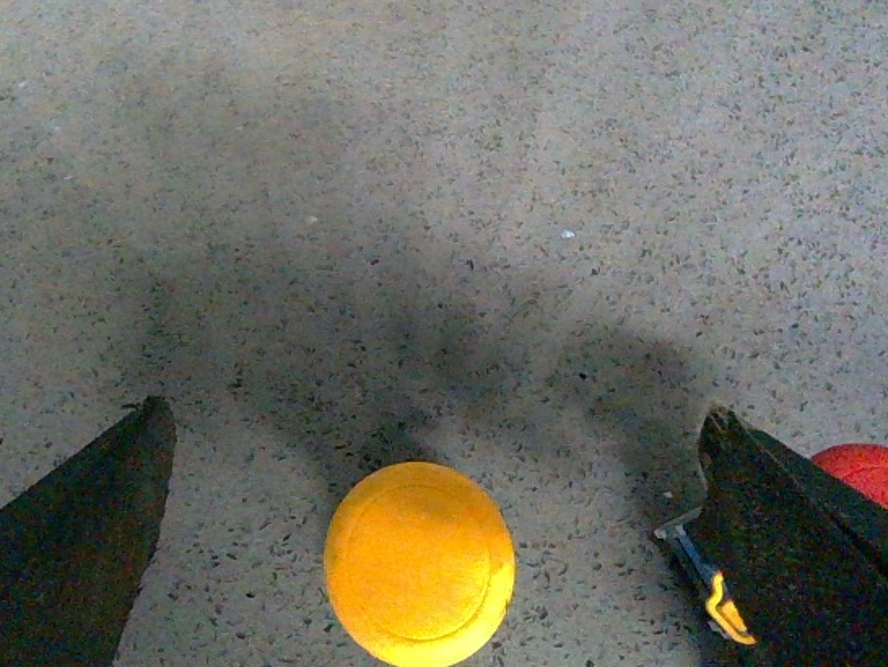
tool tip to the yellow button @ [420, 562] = 0.04 m
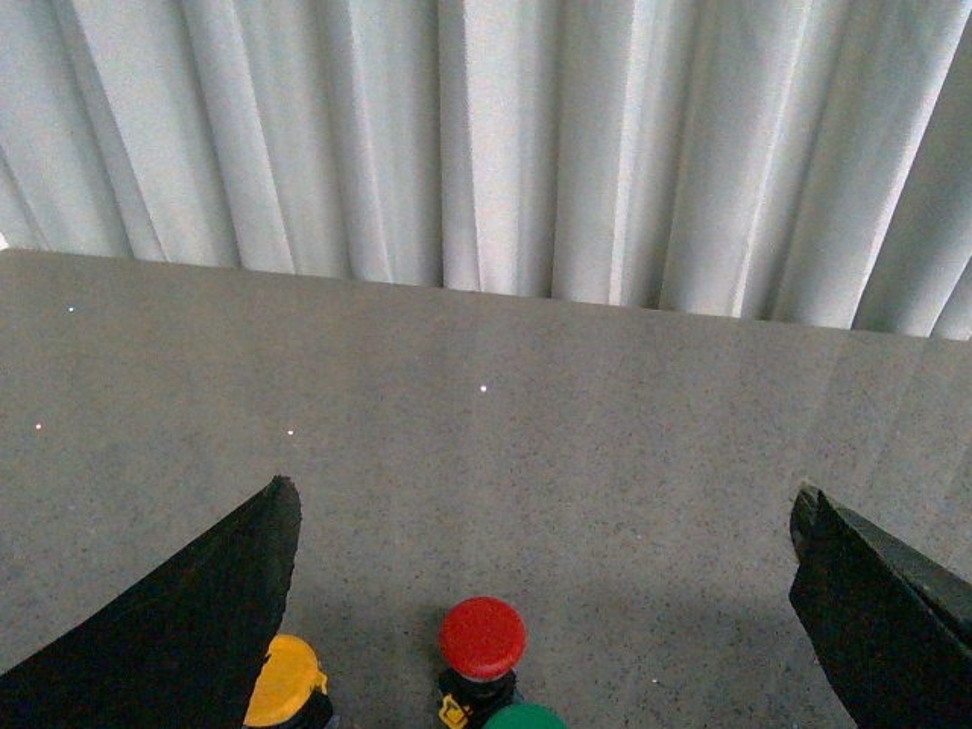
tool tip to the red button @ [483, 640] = 0.19 m
